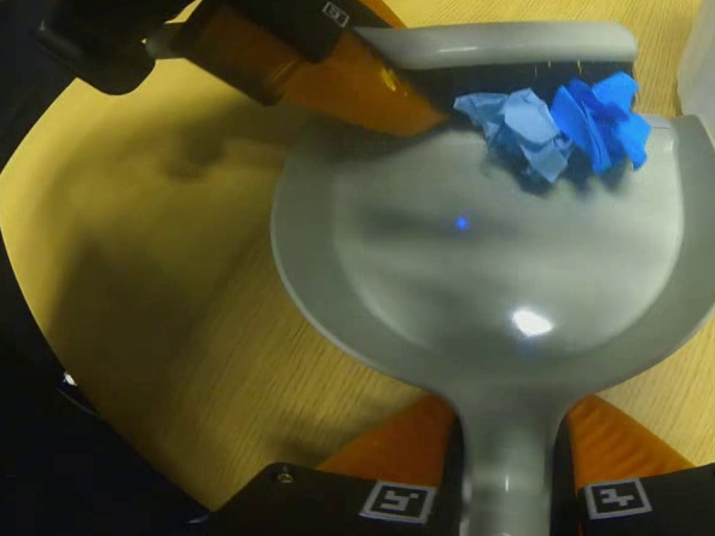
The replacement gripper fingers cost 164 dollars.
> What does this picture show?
Orange and black robot grippers are around a grey dustpan on a wooden surface, with two crumpled blue pieces, one lighter than the other, near its far edge.
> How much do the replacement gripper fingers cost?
164 dollars
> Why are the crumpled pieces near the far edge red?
They aren't red; they are blue.
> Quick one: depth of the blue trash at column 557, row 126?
139 mm
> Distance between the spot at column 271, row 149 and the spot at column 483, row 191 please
154 mm
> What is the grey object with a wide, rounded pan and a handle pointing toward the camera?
A dustpan
